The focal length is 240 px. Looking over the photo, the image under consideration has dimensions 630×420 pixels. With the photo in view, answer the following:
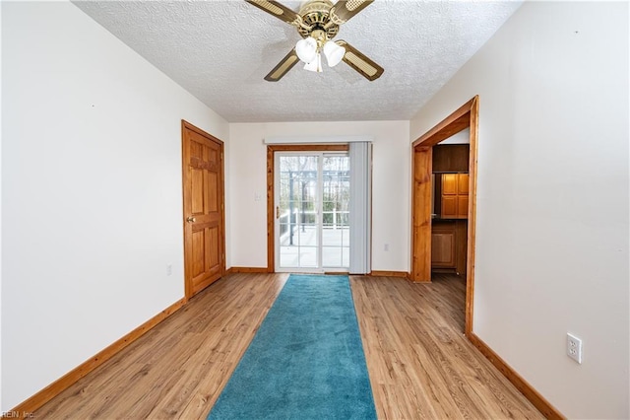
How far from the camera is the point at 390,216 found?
3885mm

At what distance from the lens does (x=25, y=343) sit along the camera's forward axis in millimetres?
1314

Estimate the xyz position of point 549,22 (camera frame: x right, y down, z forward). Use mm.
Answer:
(1267, -1012, 1321)

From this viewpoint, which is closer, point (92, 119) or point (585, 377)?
point (585, 377)

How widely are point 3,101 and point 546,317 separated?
3079 mm

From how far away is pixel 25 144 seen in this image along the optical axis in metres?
1.33

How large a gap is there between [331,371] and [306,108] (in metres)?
2.98

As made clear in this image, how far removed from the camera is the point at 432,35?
183 centimetres

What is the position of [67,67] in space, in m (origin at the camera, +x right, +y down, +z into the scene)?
(-1.56, -0.89, 1.54)

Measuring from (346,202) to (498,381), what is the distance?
9.24ft

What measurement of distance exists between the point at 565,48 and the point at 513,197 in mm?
817

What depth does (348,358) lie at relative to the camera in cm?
183

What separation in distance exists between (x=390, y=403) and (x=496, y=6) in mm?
2500

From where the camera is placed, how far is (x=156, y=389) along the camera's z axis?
1533mm

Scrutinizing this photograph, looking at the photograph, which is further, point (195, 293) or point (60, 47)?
point (195, 293)

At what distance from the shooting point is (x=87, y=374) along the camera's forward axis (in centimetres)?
165

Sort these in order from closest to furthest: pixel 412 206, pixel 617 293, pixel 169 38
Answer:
pixel 617 293 < pixel 169 38 < pixel 412 206

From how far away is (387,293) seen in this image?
3168 millimetres

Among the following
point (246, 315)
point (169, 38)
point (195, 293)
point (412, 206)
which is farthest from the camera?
point (412, 206)

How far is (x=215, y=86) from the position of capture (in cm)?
266

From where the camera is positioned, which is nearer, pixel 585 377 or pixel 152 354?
pixel 585 377

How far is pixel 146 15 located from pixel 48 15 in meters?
0.50

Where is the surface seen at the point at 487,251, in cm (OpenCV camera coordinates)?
(132, 32, 187)
